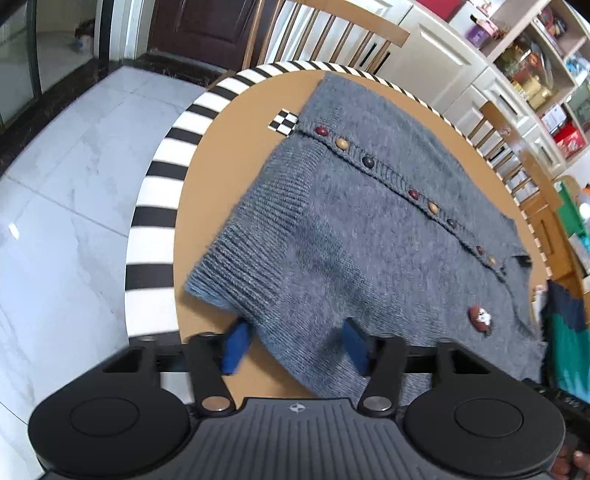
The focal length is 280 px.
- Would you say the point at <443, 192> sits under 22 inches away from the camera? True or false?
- true
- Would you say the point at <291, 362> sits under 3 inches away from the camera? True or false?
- false
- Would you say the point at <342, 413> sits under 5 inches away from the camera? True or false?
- true
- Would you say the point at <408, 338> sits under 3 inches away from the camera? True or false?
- false
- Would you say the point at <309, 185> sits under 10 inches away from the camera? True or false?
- true
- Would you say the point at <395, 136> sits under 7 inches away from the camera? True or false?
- false
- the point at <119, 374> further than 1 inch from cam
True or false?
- true
